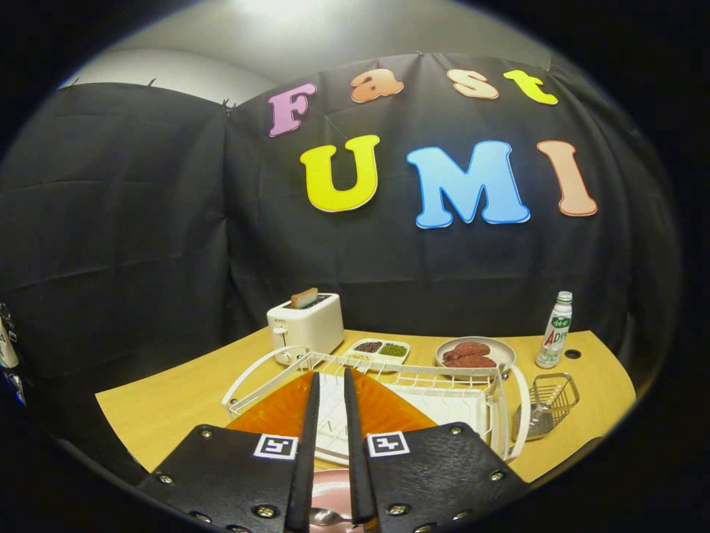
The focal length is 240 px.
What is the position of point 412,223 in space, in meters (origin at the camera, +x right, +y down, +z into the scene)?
(0.176, -0.151, 0.716)

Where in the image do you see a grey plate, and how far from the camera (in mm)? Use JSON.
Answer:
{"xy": [504, 354], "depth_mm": 469}

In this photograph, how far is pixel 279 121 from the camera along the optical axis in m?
0.865

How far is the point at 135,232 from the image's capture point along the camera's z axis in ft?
2.010

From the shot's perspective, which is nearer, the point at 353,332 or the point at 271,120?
the point at 353,332

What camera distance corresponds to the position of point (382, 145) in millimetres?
730

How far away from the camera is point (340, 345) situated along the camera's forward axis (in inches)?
26.21

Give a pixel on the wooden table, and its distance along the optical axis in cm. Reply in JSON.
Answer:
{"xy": [168, 407], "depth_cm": 29.3}

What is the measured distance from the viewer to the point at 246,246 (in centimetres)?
94.2

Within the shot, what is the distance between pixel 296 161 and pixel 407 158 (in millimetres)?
425

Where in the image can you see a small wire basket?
(549, 400)

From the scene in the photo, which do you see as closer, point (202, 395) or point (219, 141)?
point (202, 395)

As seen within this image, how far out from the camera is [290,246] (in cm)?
86.5

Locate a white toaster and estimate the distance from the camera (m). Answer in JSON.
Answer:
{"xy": [305, 322], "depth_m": 0.500}

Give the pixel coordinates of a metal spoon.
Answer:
[324,515]

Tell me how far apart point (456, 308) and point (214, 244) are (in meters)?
0.972

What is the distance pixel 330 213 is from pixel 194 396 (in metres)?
0.732

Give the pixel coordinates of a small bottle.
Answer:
(555, 329)

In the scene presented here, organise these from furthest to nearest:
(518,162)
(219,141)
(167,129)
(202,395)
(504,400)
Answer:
1. (219,141)
2. (167,129)
3. (518,162)
4. (202,395)
5. (504,400)

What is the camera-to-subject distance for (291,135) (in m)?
0.854

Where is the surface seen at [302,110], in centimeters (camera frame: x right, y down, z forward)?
(-20.6, -78.2, 83.0)

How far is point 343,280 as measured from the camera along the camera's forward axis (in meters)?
0.807

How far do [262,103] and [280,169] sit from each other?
1.742 ft
